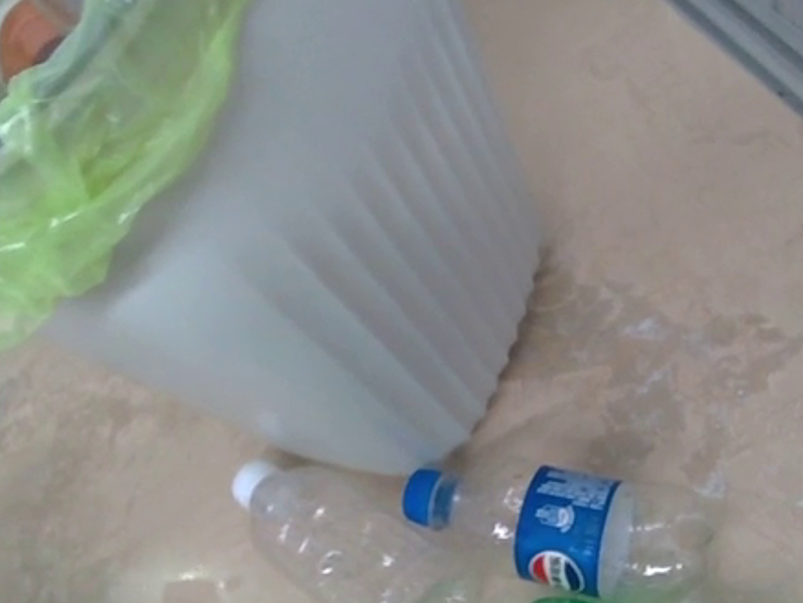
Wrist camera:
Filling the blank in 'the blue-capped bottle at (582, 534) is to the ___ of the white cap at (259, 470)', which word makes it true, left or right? Right.
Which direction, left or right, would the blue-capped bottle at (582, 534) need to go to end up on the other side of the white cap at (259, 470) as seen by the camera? Left.
